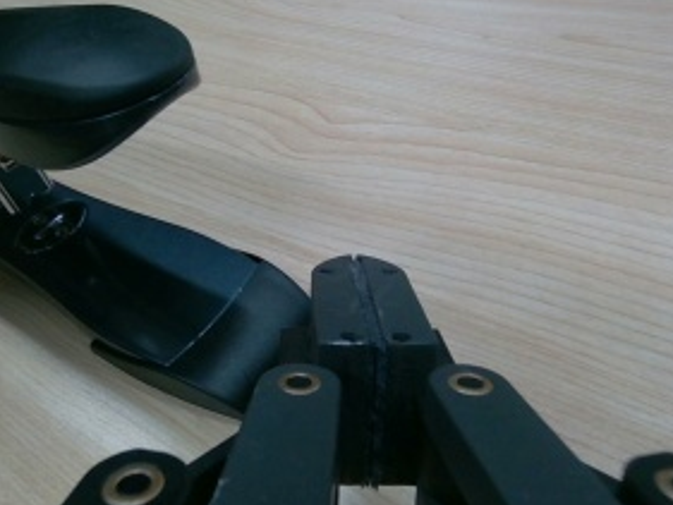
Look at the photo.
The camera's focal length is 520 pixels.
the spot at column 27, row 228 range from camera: 0.18 m
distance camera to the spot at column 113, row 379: 0.16 m
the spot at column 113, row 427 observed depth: 0.14 m
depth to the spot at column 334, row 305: 0.07 m
